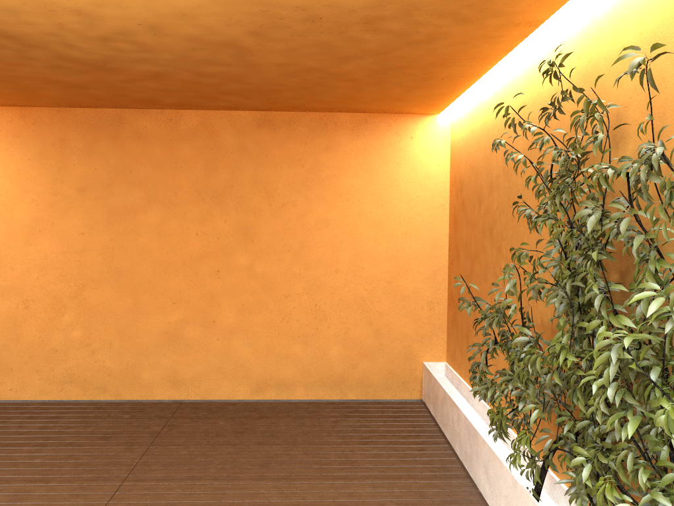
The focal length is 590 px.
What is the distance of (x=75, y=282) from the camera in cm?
603

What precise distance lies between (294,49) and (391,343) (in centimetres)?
338

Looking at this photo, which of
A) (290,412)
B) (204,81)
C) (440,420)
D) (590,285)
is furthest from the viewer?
(290,412)

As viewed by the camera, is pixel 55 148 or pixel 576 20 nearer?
pixel 576 20

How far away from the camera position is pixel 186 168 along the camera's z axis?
6.02m

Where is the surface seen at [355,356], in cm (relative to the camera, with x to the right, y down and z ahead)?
(20, 109, 618)

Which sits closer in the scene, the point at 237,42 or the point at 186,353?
the point at 237,42

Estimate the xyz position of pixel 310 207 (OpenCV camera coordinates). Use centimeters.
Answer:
(-27, -47, 609)

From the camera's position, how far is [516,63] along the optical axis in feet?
13.5

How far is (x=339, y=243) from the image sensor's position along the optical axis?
20.1 ft

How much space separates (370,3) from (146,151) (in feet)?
11.9

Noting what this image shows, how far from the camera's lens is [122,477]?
13.9 feet

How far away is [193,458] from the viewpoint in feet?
15.0

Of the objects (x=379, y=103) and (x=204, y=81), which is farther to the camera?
(x=379, y=103)

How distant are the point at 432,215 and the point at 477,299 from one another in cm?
275

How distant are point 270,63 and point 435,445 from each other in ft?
10.9

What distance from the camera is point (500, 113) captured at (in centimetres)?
448

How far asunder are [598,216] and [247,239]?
438cm

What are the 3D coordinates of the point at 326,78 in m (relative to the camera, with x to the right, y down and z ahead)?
(-0.08, -1.38, 4.64)

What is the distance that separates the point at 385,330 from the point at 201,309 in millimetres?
1933

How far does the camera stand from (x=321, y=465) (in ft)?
14.6

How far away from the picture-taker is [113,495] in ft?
13.0

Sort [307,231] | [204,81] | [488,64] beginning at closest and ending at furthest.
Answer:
[488,64] → [204,81] → [307,231]
